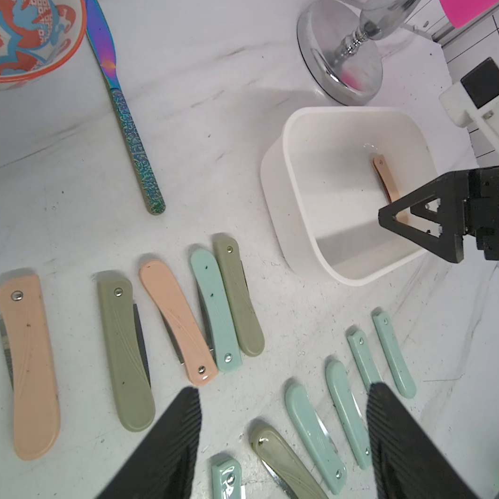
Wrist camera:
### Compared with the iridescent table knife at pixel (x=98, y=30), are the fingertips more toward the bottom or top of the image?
bottom

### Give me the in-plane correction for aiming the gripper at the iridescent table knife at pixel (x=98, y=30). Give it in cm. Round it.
left: 15 cm, then up: 10 cm

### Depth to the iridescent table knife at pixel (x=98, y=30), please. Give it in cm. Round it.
roughly 27 cm

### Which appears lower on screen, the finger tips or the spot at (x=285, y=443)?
the spot at (x=285, y=443)

